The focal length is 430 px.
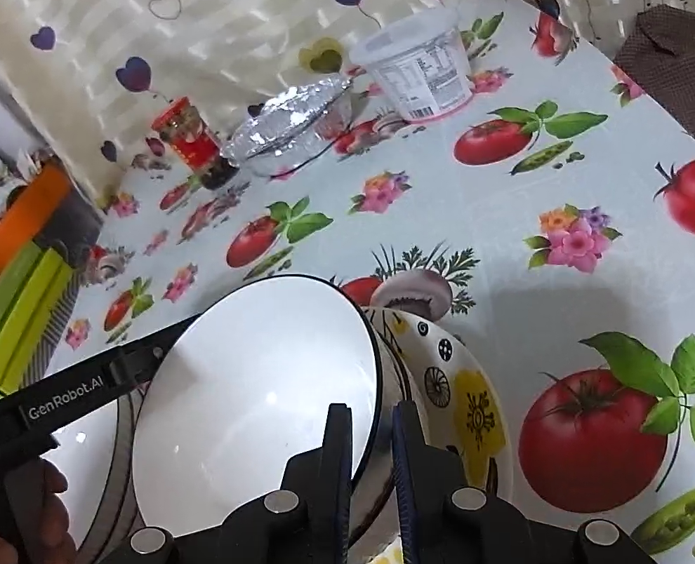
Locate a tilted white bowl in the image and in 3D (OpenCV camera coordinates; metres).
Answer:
[254,403], at (-0.039, 0.050, 0.170)

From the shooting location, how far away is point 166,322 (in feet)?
1.397

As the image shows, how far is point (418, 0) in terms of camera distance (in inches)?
21.17

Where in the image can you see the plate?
[472,410]

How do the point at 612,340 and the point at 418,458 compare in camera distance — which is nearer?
the point at 418,458

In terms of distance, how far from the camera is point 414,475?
0.274ft

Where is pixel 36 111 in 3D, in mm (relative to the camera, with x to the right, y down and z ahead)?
(-518, -291, 541)

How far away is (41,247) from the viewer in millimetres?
669

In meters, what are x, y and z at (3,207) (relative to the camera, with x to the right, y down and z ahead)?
(-0.658, -0.152, 0.624)

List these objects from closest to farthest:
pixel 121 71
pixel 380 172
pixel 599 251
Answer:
pixel 599 251
pixel 380 172
pixel 121 71

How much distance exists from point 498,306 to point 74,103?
2.546ft

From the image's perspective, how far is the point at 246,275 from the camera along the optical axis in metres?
0.394

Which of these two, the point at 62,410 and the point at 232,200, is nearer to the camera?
the point at 62,410

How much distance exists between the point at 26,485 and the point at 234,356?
0.115m

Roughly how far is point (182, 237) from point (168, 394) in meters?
0.420

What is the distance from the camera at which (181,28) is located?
1.792ft

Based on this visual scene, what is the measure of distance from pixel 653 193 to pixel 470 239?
128 mm

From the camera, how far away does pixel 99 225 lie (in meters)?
0.854

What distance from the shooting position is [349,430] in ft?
0.337
